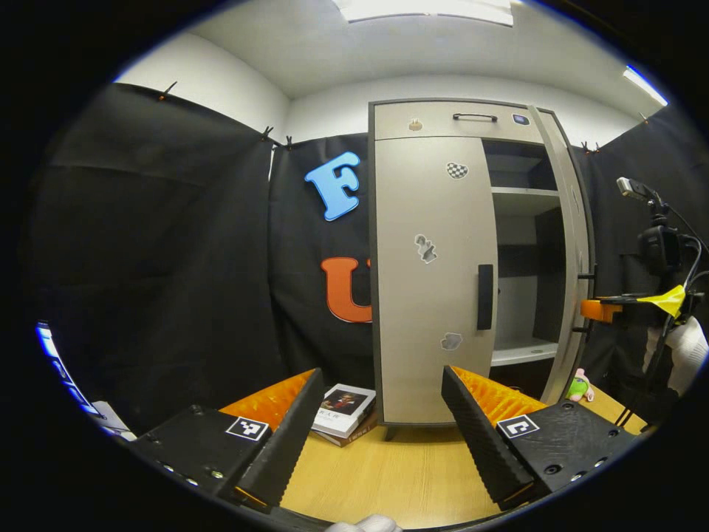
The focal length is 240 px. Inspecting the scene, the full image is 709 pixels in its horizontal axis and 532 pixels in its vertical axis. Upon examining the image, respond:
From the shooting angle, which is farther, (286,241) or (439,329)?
(286,241)

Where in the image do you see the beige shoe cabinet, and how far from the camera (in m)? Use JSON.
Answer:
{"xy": [426, 122], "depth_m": 0.454}

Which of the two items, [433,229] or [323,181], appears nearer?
[433,229]

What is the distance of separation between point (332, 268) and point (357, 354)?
44.7 cm

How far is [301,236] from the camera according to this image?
1.036 meters

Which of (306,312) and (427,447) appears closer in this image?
(427,447)

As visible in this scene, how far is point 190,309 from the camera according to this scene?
25.13 inches

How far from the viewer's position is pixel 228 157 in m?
0.750

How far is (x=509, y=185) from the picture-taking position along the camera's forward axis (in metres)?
0.616

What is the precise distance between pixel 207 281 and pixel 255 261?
25.9 centimetres

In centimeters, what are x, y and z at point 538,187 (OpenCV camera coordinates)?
(55.6, -28.6, 53.0)

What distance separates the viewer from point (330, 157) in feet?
3.371

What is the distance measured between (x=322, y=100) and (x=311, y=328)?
1.847 metres

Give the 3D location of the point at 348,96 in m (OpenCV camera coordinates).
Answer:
(-0.108, -1.485, 1.383)

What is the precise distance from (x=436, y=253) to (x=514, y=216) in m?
0.435

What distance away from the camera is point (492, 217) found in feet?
1.387

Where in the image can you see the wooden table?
(397, 473)

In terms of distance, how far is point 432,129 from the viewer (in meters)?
0.451

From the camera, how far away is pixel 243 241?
0.875m
